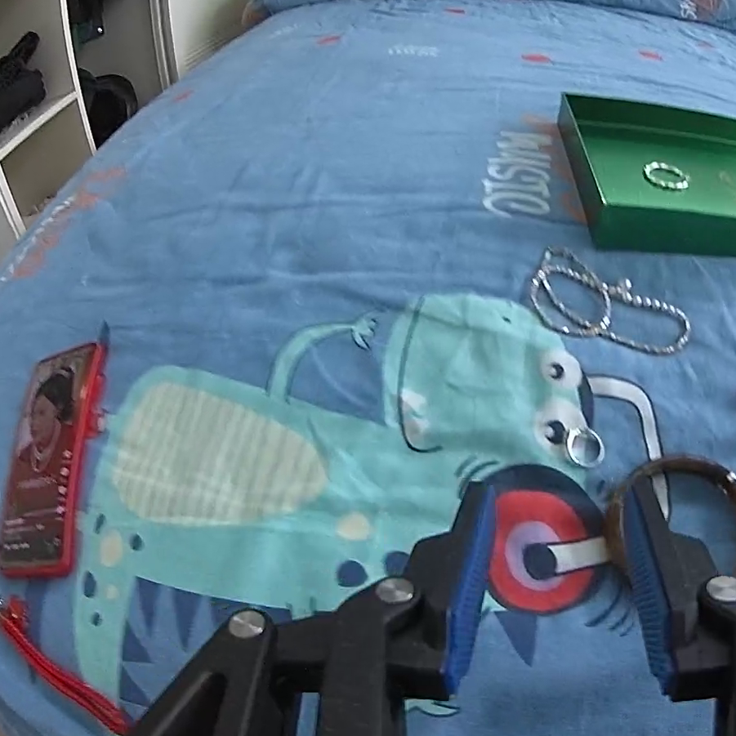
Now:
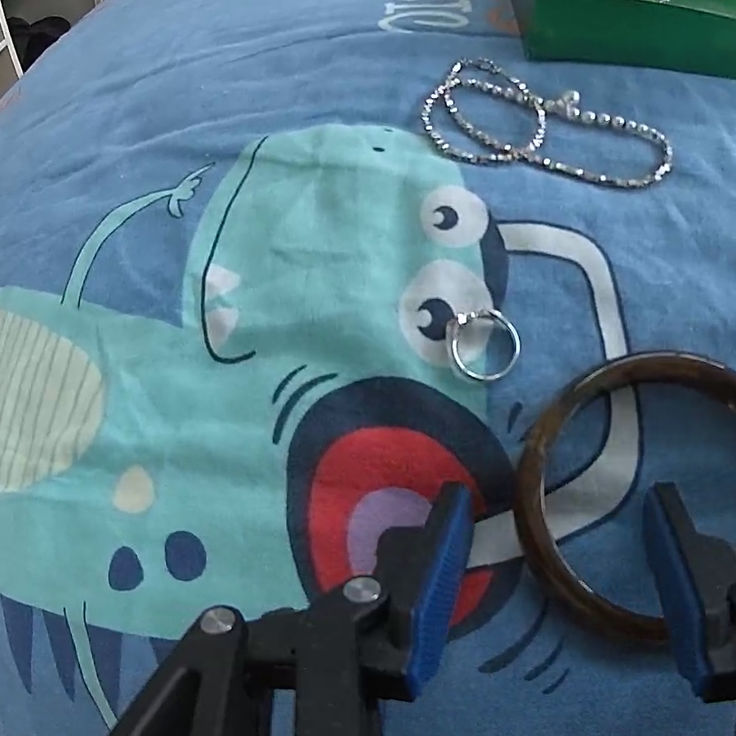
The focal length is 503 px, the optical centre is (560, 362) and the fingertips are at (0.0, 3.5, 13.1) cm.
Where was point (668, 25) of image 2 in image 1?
[691, 227]
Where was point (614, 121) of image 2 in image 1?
[653, 304]
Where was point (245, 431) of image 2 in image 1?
[439, 492]
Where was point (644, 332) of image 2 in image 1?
[671, 443]
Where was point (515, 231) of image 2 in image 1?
[597, 382]
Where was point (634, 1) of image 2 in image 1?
[667, 199]
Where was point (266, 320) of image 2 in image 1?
[449, 428]
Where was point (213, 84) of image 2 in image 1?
[360, 236]
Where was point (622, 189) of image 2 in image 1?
[658, 354]
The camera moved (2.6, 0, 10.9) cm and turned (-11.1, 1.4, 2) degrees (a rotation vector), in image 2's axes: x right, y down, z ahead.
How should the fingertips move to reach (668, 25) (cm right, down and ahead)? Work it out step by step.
Same point in image 1: (691, 227)
Lens distortion: too large to triangulate
Estimated depth: about 18.8 cm
Right of the camera: about 4.9 cm
Down from the camera: about -15.4 cm
Offset = (right, down, depth) - fingertips = (4.9, -15.4, 18.8) - (0.0, 3.5, 13.1) = (4.9, -18.9, 5.7) cm
Between the fingers? no
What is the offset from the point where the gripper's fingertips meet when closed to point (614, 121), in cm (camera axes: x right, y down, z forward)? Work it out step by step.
Same point in image 1: (653, 304)
Lens distortion: too large to triangulate
Estimated depth: about 18.0 cm
Right of the camera: about 2.1 cm
Down from the camera: about -9.4 cm
Offset = (right, down, depth) - fingertips = (2.1, -9.4, 18.0) - (0.0, 3.5, 13.1) = (2.1, -12.9, 4.9) cm
Between the fingers? no
